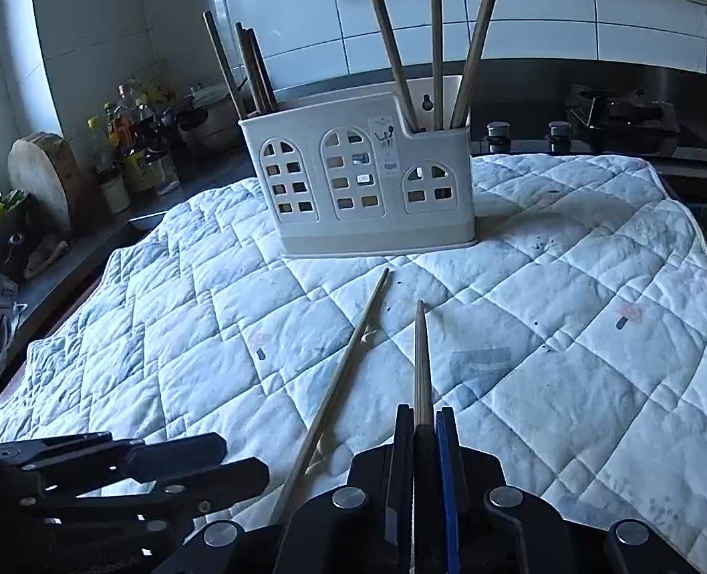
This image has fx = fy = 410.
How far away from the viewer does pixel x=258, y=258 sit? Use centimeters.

41.5 centimeters.

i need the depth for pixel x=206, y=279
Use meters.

0.407 meters.

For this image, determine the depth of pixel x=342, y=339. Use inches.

11.2 inches.

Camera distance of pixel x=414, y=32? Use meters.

0.901 meters.

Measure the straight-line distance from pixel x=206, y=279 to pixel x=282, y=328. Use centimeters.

14.2 centimeters.

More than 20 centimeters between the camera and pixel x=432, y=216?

Yes.

